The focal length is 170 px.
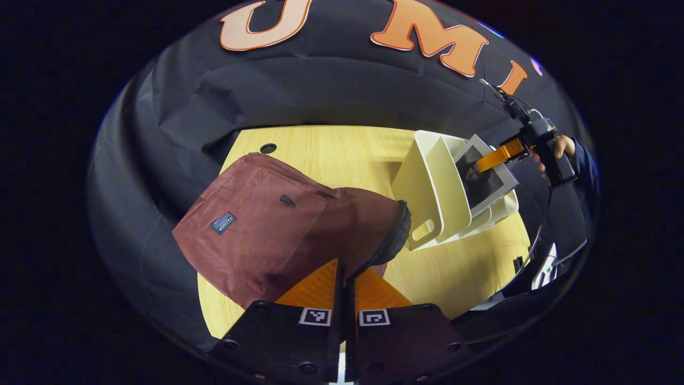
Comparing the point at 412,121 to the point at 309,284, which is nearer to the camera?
the point at 309,284

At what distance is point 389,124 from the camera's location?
2.013ft

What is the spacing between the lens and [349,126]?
61.9 cm

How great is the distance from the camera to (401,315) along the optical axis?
5.9cm

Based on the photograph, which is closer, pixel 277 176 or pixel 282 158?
pixel 277 176

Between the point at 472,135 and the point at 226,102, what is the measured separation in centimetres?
112.3

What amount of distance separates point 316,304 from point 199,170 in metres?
0.60

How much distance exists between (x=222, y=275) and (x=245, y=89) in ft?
1.80

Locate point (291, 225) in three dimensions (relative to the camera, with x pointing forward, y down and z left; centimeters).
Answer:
(32.5, 6.8, 10.0)

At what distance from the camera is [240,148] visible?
1.609 feet

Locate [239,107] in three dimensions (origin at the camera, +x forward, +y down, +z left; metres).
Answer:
(0.418, -0.326, 0.336)

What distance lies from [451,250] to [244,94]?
0.80 meters

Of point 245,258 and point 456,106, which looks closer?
point 245,258

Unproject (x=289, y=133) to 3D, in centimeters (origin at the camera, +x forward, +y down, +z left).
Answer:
(56.0, -25.1, 18.7)

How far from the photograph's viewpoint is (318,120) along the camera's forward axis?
0.55 metres

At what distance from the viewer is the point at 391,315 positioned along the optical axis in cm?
6.0

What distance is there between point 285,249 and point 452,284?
0.43 metres

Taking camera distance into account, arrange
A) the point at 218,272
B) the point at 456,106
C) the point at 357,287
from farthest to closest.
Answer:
the point at 456,106 > the point at 218,272 > the point at 357,287

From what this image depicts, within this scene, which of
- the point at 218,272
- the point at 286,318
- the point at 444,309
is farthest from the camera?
the point at 444,309

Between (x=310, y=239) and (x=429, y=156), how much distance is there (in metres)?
0.37

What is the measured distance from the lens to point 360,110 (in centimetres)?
53.2

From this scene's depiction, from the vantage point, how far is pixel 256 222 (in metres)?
0.31

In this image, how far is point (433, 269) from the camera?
348 millimetres
